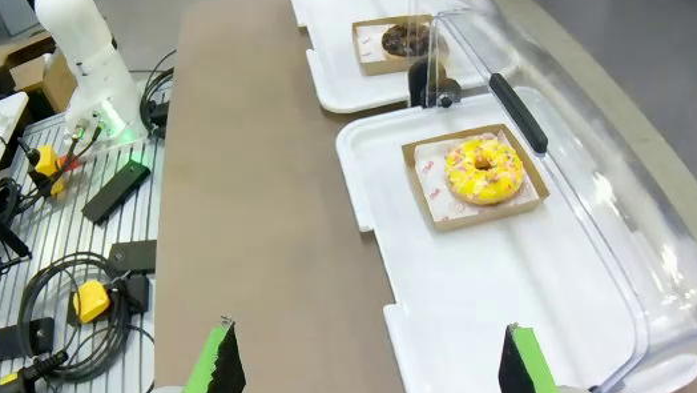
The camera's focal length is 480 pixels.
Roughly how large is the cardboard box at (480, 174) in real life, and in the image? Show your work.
Physical size ≈ 15.1 cm
Edge pixels: (414, 190), (532, 162)
Size in pixels = √((532 - 414)² + (190 - 162)²) = 121 px
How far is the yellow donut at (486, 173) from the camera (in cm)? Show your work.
Physical size ≈ 9.3 cm
Edge pixels: (446, 171), (523, 171)
Size in pixels = 523 - 446 = 77 px
Depth = focal length × physical size / size in pixels = 480 × 9.3 / 77 = 58.0 cm
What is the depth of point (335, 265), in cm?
54.2
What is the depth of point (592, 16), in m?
2.40
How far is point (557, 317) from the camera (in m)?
0.46
